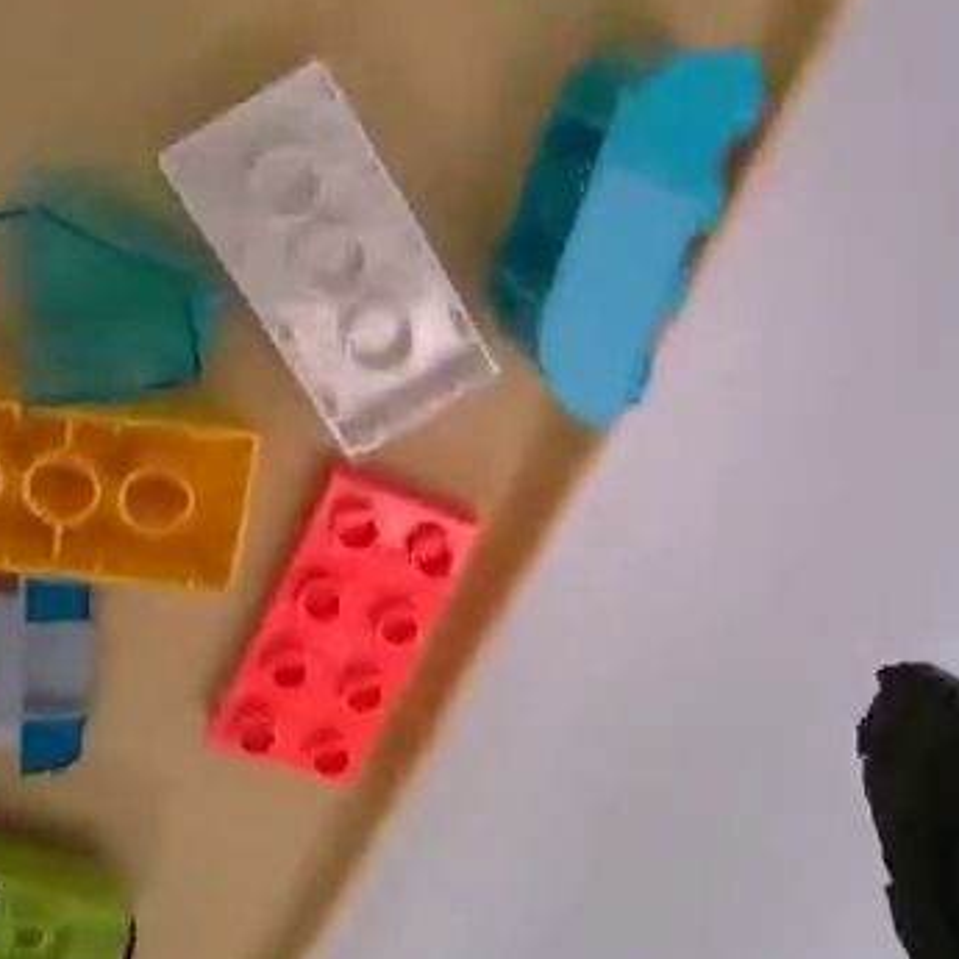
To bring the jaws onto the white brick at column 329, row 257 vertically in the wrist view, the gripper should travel 0.003 meters up.
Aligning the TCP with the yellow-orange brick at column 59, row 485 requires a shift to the left.
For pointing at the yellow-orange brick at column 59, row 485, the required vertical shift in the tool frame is down.
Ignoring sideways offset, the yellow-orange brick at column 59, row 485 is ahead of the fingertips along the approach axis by 0.085 meters.
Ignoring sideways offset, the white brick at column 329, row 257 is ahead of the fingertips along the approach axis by 0.102 meters.
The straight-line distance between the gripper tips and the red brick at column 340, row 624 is 0.117 meters.
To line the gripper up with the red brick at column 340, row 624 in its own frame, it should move 0.001 meters left and 0.070 meters down.
